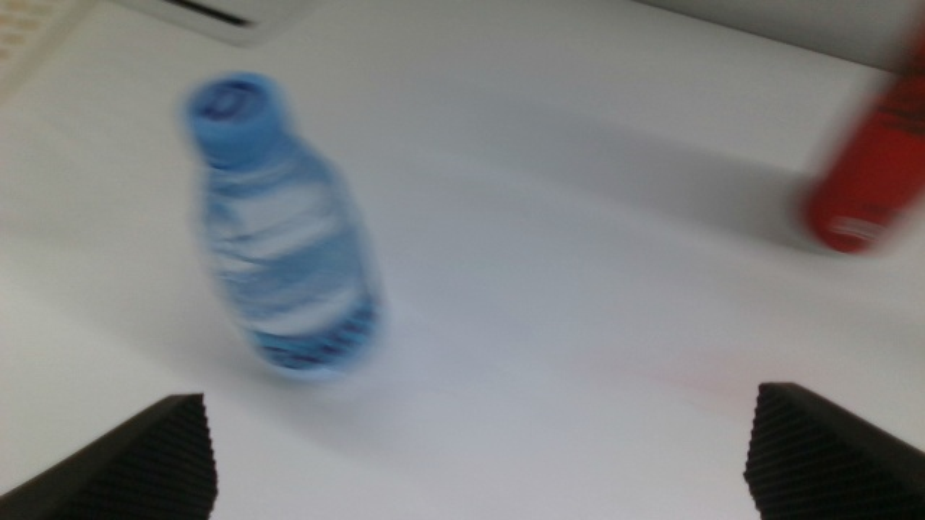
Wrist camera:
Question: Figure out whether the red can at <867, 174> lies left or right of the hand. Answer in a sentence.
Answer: To reach the red can at <867, 174>, the hand has to go right.

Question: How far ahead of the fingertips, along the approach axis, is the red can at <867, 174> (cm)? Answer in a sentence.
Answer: Along the gripper's pointing direction, the red can at <867, 174> lies ahead of the fingertips by 22.3 centimetres.

